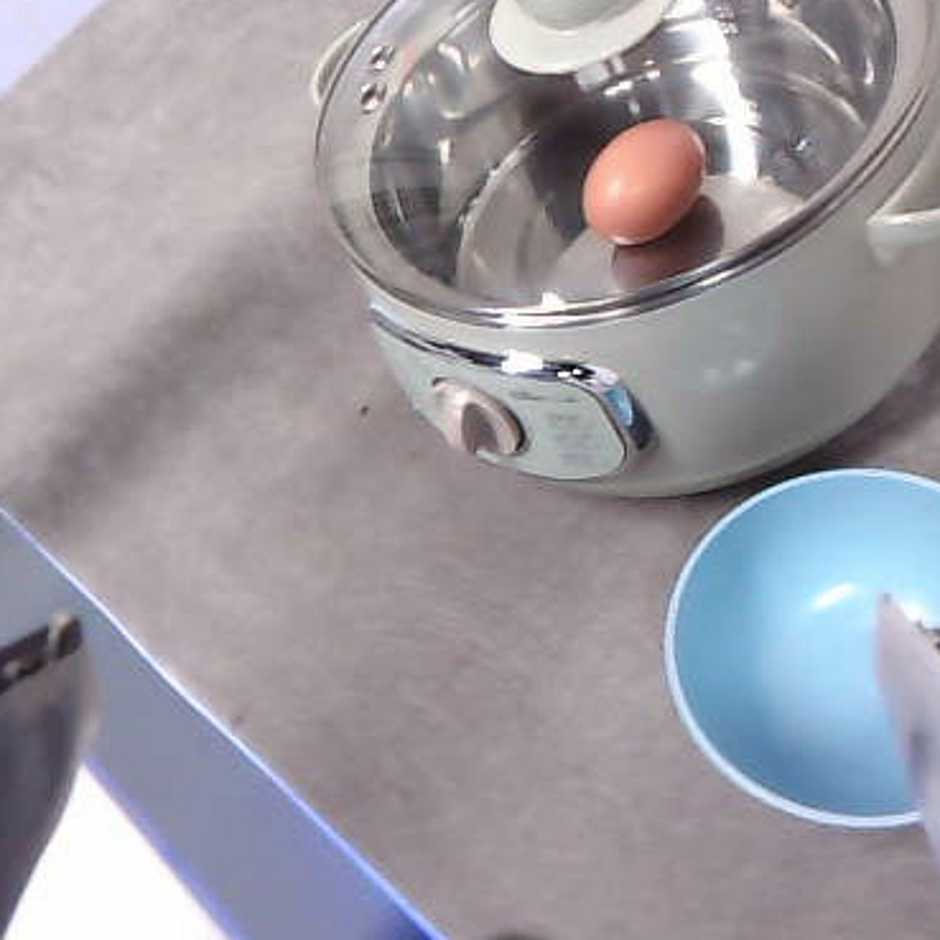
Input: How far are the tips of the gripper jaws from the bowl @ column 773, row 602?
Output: 30.3cm.
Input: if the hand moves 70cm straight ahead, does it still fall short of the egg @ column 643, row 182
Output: Nope.
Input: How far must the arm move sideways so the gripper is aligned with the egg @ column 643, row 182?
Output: Right 6.0cm.
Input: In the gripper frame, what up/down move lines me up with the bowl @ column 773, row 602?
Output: Down 13.8cm.
